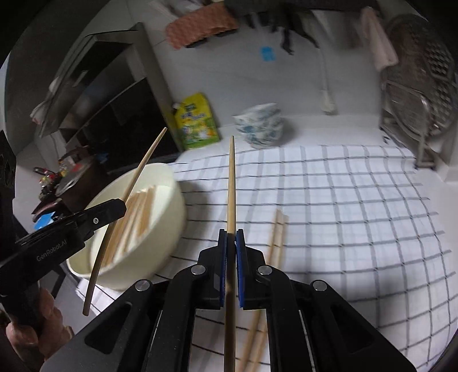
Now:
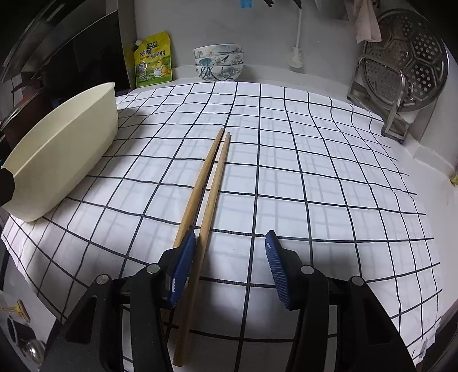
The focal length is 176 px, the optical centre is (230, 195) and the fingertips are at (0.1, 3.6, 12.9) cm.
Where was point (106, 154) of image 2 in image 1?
[183, 236]
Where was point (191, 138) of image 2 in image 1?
[252, 222]
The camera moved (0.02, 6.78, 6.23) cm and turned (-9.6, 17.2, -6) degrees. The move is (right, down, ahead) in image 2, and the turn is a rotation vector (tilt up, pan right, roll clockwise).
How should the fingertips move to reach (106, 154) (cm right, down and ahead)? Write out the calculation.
In image 1: (183, 236)
Lens distortion: too large to triangulate
Depth ≈ 20.0 cm
Right of the camera ≈ -17.6 cm
Down from the camera ≈ -5.7 cm
From the fingertips = (right, down, depth) − fingertips = (-17.6, -5.7, 20.0) − (0.1, 3.6, 12.9) = (-17.7, -9.3, 7.1) cm
Between the fingers? no
